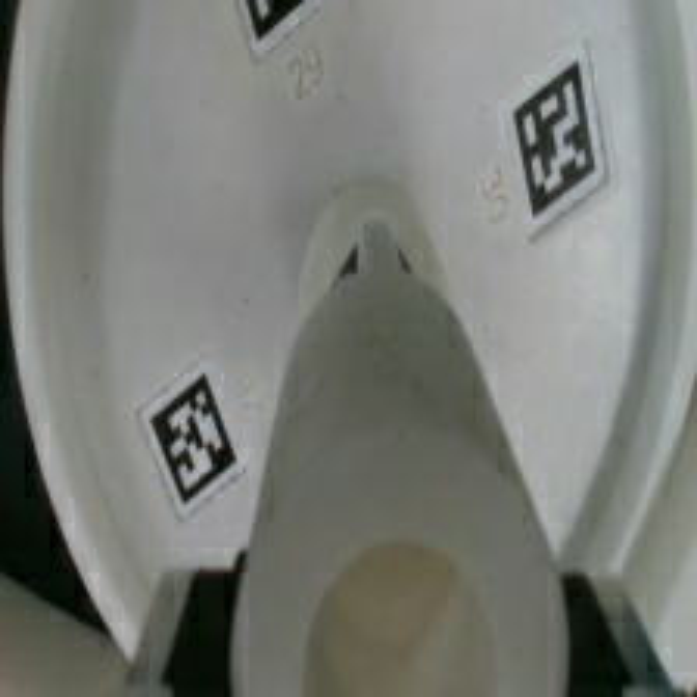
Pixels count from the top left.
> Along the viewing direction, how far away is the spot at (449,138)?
146 millimeters
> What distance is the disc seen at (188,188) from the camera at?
145 millimeters
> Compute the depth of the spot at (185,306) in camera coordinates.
152 millimeters
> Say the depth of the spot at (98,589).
153 millimeters
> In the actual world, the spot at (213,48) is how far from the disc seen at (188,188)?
24 millimeters
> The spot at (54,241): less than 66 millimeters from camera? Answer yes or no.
No
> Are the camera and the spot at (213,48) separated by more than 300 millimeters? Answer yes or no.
No
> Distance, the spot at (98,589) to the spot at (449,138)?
132 millimeters
